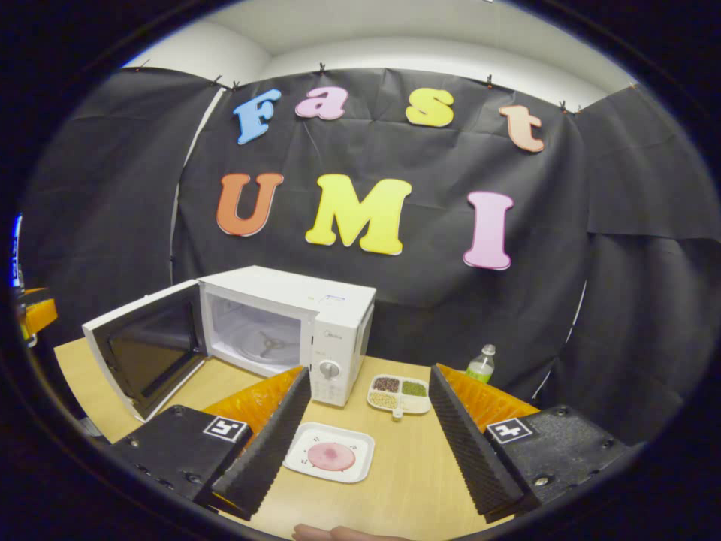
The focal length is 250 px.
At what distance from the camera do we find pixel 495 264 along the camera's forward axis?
692mm

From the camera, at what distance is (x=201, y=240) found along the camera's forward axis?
864 mm

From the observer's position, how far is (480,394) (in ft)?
0.318

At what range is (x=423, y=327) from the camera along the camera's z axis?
2.520 feet

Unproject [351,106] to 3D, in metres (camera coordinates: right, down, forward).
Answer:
(-0.040, -0.737, 0.739)

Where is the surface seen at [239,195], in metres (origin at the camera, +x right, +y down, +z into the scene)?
(-0.494, -0.347, 0.846)

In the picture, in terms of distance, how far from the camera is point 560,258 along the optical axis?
0.624 m

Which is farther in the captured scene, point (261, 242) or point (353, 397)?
point (261, 242)

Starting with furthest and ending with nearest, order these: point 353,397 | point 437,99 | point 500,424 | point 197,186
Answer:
point 197,186 > point 437,99 > point 353,397 > point 500,424

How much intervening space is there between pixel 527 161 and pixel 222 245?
1.244 metres

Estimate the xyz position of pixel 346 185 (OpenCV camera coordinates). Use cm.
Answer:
(-4.9, -33.5, 78.4)

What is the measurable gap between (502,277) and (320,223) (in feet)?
2.150

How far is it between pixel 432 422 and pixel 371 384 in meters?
0.202

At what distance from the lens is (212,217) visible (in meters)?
0.852

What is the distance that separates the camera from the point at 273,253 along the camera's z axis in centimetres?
86.6

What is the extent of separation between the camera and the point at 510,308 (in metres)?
0.689

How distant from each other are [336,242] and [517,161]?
0.740 m

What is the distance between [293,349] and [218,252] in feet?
1.930

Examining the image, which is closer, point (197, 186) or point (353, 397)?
point (353, 397)

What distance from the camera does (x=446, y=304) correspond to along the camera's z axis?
743mm

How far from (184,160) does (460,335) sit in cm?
142.1

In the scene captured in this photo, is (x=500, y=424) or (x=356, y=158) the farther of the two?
(x=356, y=158)

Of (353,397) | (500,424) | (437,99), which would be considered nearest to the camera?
(500,424)
